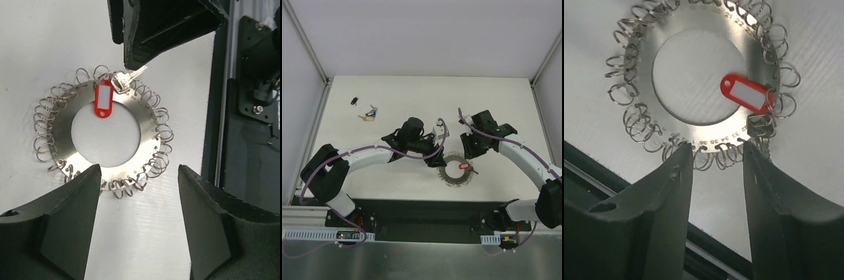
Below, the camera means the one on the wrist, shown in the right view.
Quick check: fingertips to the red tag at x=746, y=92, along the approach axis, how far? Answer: Estimated 9.7 cm.
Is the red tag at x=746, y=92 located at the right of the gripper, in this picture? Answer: Yes.
